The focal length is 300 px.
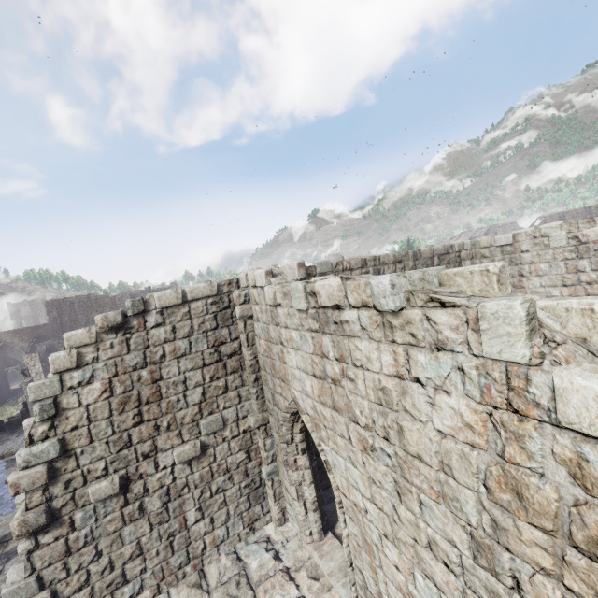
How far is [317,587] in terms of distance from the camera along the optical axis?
21.2 ft

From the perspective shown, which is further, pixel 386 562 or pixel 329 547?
pixel 329 547

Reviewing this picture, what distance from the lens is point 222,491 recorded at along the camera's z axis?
7754 mm

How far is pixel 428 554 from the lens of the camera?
139 inches

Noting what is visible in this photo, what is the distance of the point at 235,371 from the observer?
7801 mm

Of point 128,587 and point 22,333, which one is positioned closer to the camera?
point 128,587

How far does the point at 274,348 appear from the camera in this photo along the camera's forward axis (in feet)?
21.6

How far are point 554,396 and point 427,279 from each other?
1.50 metres

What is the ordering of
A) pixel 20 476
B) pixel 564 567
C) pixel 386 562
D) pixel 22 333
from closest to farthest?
pixel 564 567 → pixel 386 562 → pixel 20 476 → pixel 22 333

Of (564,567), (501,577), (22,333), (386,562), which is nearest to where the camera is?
(564,567)

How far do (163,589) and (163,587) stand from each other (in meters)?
0.04

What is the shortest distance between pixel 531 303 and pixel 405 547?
3.68 meters

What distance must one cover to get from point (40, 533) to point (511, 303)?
9064 millimetres

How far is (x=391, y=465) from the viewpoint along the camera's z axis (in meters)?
3.73

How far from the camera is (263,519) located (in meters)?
8.27

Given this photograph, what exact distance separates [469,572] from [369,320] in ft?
8.88

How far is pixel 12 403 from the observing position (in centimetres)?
3803

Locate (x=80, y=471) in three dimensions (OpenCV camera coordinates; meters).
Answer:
(-4.63, 3.66, 6.35)

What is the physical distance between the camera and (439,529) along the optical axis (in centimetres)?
326

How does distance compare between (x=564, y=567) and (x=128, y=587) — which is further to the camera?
(x=128, y=587)

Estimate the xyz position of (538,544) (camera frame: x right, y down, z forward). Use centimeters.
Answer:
(185, 189, 231)

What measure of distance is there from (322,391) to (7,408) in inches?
1823

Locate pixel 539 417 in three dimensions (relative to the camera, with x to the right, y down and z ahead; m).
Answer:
(1.74, 0.85, 2.16)
